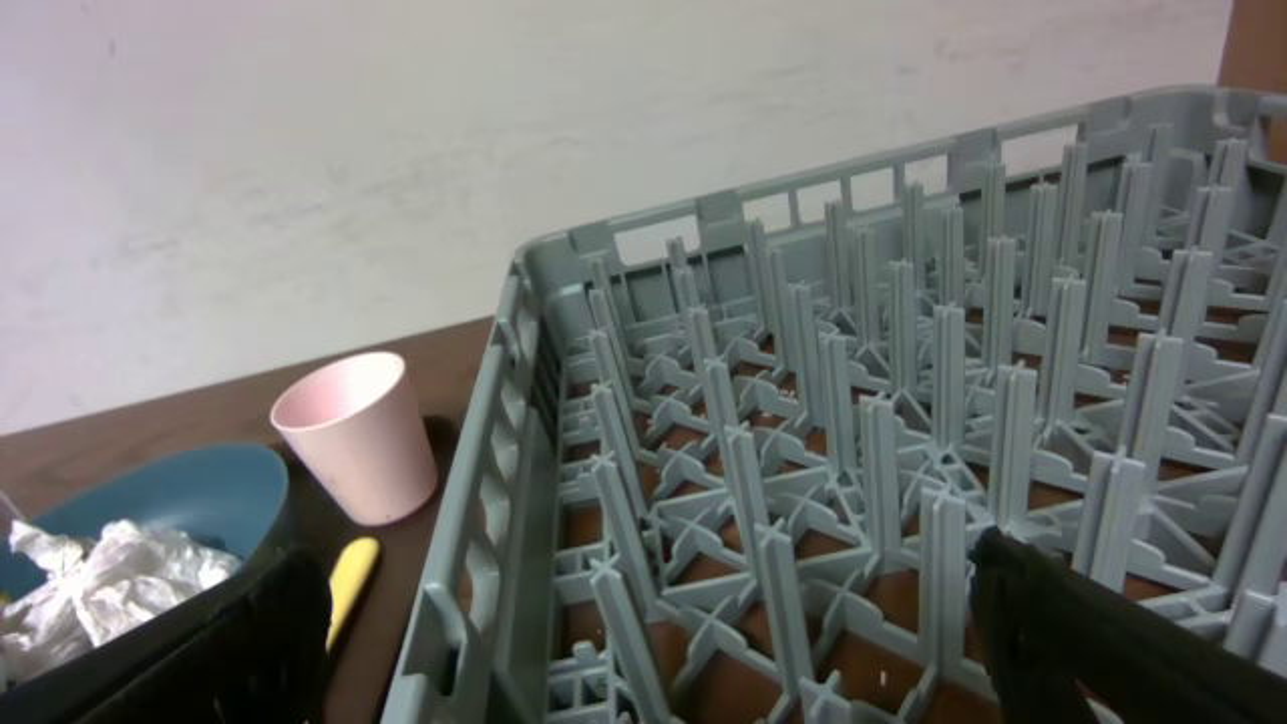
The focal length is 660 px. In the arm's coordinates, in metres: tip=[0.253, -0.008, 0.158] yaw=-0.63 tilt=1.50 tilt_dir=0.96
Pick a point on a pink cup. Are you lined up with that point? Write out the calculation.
Pink cup: pixel (342, 423)
Where the gripper would land if it went straight down: below the picture
Gap right in the picture ≈ -0.180 m
Gap up in the picture ≈ 0.213 m
Picture right, in the arm's axes = (cos(yaw), sin(yaw)) = (cos(-0.63), sin(-0.63)) = (0.808, -0.589)
Picture up, in the arm's axes = (-sin(yaw), cos(yaw)) = (0.589, 0.808)
Move = gap right × picture right + gap up × picture up = -0.180 × (0.808, -0.589) + 0.213 × (0.589, 0.808) = (-0.020, 0.278) m
Goal = tip + move = (0.253, -0.008) + (-0.020, 0.278) = (0.233, 0.270) m
Distance to move = √((-0.020)² + 0.278²) = 0.279 m
Lined up (within 0.02 m)? 0.279 ≥ 0.02, so no
